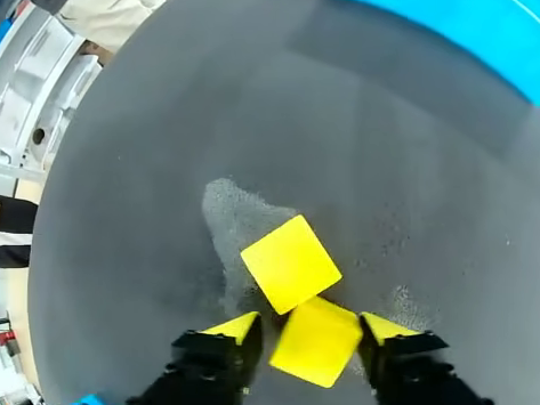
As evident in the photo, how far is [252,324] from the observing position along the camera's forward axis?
97mm

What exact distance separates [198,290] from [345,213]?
0.092 meters

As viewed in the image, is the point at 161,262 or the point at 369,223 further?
the point at 161,262

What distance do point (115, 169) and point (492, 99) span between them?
0.946ft

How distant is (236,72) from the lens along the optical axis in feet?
0.485

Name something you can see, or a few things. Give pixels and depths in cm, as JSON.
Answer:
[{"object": "small yellow cube", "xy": [317, 348], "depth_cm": 8.3}]

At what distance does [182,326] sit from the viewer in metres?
0.126

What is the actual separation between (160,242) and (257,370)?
95 millimetres

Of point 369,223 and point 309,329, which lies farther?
point 369,223

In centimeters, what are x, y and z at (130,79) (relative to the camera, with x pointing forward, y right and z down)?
(17.4, -13.3, -11.5)

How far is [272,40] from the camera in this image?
0.487ft

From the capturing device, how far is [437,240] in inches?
4.15

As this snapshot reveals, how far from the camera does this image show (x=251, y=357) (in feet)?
0.287

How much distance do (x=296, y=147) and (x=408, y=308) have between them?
10.7cm

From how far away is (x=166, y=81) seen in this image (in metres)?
0.161

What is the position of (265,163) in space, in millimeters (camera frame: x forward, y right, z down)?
(131, -3, -21)

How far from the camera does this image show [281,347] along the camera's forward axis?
0.087 m
